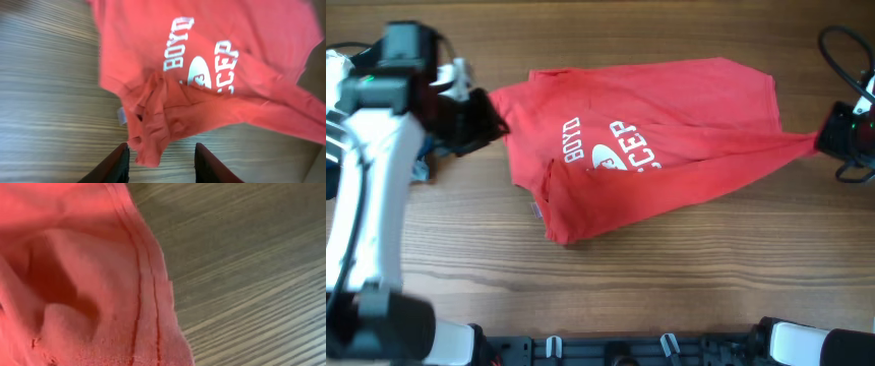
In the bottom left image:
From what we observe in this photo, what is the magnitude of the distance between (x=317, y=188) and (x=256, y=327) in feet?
0.442

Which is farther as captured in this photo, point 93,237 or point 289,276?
point 289,276

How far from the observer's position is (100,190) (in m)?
0.316

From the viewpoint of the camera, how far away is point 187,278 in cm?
32.9

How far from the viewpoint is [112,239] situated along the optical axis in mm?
313

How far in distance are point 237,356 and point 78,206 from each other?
0.197 m

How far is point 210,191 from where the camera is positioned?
1.060 feet

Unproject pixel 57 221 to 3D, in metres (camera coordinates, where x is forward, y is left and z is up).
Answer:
(0.315, 0.092, 0.046)

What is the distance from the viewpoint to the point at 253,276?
0.331 meters

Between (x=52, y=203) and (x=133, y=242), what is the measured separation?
0.079 metres

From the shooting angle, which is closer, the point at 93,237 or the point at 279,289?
the point at 93,237

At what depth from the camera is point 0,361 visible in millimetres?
313

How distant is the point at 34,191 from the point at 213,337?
0.676 feet

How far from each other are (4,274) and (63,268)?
0.173 feet

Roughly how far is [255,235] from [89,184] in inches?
6.04

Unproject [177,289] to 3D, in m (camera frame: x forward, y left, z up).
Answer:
(0.329, -0.012, -0.013)

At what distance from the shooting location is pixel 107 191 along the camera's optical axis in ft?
1.035

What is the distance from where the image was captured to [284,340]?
0.337 m

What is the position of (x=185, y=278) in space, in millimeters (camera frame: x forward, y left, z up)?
(329, -20, -3)

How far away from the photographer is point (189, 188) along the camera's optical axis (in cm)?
32.2
